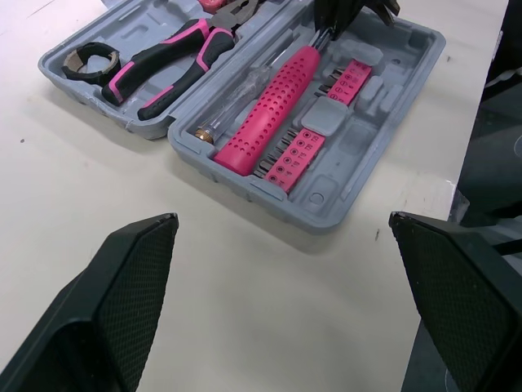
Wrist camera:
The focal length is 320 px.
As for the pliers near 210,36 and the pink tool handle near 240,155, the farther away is the pliers.
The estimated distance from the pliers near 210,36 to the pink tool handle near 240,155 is 4.7 inches.
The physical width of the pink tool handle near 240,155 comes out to 0.8 inches.
